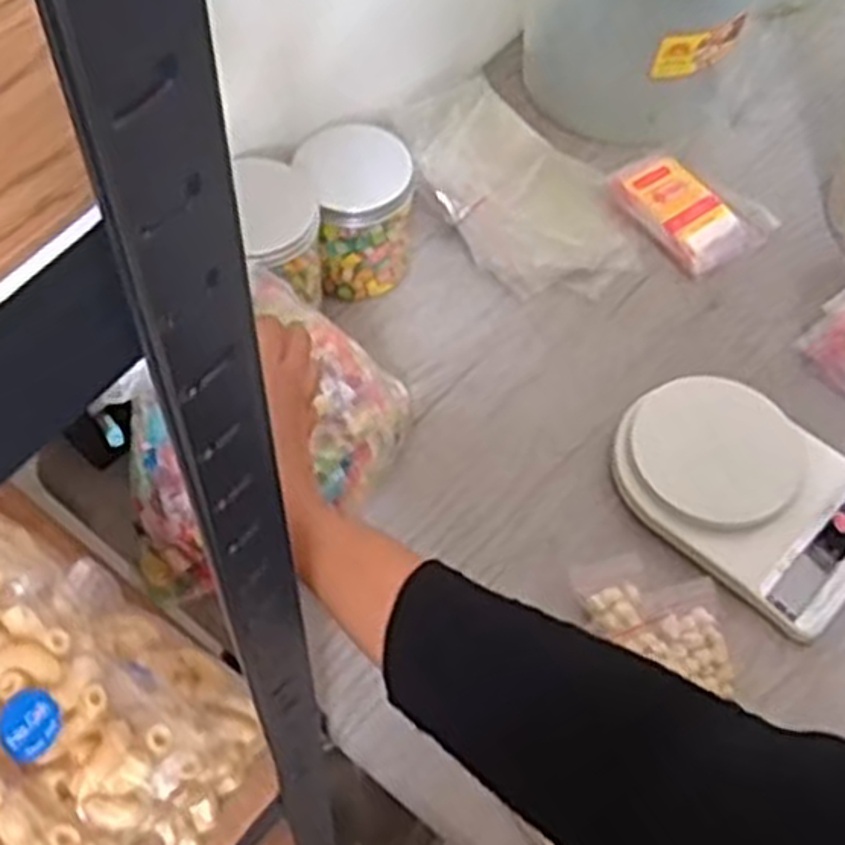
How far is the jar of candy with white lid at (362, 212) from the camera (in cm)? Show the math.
Endpoints: (342, 122), (384, 296)
Actual size ≈ 13.6 cm
Size in the image = √((384 - 342)² + (296 - 122)²) = 179 px
Focal length ≈ 1110 px
Depth = focal length × actual size / size in the image = 1110 × 13.6 / 179 = 84.3 cm
